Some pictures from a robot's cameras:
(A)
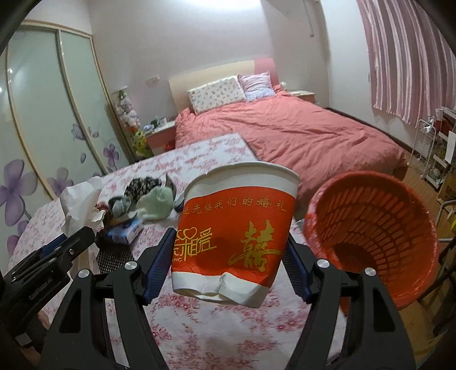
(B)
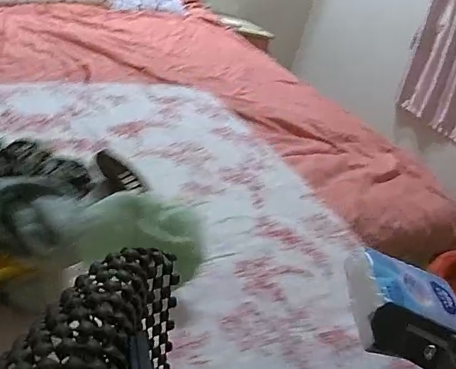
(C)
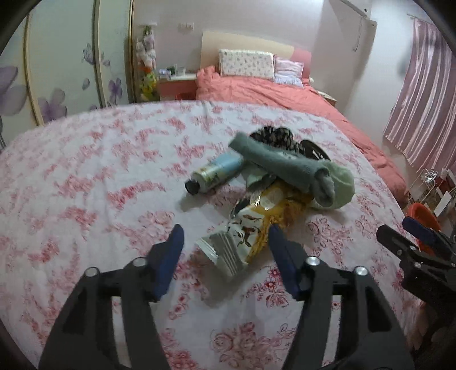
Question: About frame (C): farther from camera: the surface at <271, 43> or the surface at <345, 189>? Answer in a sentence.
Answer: Comparing the surface at <271, 43> with the surface at <345, 189>, the object at greater depth is the surface at <271, 43>.

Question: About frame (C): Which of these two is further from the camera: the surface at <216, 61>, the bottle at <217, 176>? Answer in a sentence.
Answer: When the surface at <216, 61> and the bottle at <217, 176> are compared by camera distance, the farther is the surface at <216, 61>.

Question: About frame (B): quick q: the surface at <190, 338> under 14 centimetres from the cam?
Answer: no

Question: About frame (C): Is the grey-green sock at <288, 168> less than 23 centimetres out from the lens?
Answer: yes

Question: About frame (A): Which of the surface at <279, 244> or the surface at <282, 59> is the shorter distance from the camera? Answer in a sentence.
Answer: Between the surface at <279, 244> and the surface at <282, 59>, the one more in the foreground is the surface at <279, 244>.

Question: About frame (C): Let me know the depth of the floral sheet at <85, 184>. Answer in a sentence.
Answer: The floral sheet at <85, 184> has a depth from the camera of 16.7 centimetres.

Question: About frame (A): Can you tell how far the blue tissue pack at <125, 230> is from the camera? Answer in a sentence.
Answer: The depth of the blue tissue pack at <125, 230> is 25.0 centimetres.

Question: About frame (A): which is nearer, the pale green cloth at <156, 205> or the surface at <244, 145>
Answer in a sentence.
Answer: In the depth comparison of the pale green cloth at <156, 205> and the surface at <244, 145>, the closer one is the pale green cloth at <156, 205>.

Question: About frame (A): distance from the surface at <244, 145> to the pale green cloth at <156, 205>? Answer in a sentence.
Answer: From the surface at <244, 145> to the pale green cloth at <156, 205> it is 27.1 centimetres.

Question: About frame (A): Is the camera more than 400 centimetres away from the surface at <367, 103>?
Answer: no

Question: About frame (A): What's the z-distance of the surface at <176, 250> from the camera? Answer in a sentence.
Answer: Looking through the camera, the surface at <176, 250> is about 9.5 centimetres away.

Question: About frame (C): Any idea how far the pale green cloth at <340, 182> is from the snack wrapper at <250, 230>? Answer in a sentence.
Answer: Taking depth into account, the pale green cloth at <340, 182> and the snack wrapper at <250, 230> are 13.2 centimetres apart.

